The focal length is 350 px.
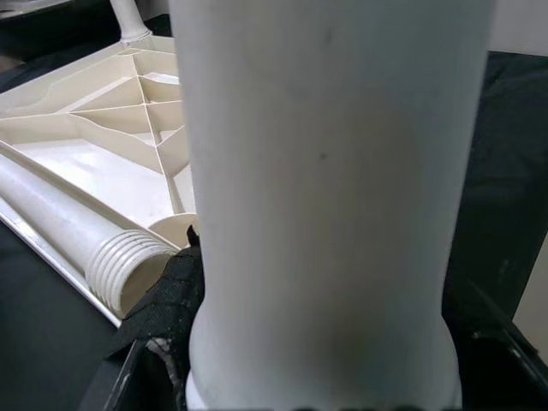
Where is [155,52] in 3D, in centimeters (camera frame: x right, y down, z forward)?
(-18.2, -22.6, 51.6)

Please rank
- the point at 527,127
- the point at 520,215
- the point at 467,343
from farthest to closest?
1. the point at 527,127
2. the point at 520,215
3. the point at 467,343

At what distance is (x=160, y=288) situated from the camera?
71 mm

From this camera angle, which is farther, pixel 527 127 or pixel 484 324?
pixel 527 127

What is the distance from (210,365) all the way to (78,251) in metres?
0.210

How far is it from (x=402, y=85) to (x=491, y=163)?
269 millimetres

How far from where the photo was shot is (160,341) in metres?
0.060

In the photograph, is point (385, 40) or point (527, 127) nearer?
point (385, 40)

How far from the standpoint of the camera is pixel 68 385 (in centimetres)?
19.4

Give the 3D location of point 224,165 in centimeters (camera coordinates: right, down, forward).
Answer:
(-0.8, -0.6, 5.1)

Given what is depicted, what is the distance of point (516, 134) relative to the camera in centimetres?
28.7

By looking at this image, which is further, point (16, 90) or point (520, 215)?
point (16, 90)

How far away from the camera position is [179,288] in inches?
2.76

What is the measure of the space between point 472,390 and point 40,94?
59.0cm

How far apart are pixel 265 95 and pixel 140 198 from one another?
29.1 cm

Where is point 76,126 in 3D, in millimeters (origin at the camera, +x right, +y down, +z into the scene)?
(-235, -92, 405)

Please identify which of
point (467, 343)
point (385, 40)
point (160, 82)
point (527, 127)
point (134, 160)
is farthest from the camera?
point (160, 82)

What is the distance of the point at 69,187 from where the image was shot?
0.965 ft

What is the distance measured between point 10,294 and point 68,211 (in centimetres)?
7.1

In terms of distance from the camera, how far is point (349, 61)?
42 mm

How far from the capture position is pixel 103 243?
0.216m

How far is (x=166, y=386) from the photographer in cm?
6.2
